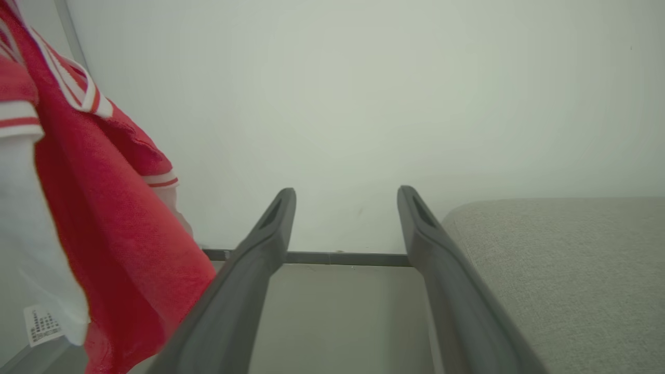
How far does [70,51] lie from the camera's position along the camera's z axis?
25.96 inches

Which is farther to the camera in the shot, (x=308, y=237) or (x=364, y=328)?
(x=308, y=237)

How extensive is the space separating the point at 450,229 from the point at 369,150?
0.995 ft

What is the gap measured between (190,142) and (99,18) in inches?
14.96

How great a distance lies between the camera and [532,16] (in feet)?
1.59

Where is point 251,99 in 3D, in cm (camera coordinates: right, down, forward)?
(-20.5, -22.0, 66.4)

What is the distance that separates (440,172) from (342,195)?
0.27 metres

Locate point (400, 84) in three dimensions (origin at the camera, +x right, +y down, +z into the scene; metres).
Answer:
(0.156, -0.228, 0.586)

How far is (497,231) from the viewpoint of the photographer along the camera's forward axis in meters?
0.37

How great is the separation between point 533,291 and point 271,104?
62.2 centimetres

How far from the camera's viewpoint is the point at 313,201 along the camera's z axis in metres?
0.76

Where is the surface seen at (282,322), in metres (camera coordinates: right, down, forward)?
(-0.125, 0.355, 0.668)

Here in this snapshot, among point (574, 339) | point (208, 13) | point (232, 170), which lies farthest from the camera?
point (232, 170)

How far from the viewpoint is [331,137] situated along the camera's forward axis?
2.199 feet

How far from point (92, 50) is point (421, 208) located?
975 mm

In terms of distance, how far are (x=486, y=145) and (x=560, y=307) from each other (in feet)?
1.48

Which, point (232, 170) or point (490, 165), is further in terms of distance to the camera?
point (232, 170)

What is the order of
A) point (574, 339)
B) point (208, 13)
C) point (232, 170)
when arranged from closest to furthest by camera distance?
point (574, 339), point (208, 13), point (232, 170)

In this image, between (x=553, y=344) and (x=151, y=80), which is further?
(x=151, y=80)

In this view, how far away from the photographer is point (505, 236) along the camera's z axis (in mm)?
352

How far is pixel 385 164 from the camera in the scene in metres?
0.68

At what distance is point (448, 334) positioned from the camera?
6.2cm

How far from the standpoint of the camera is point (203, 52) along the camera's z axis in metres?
0.63
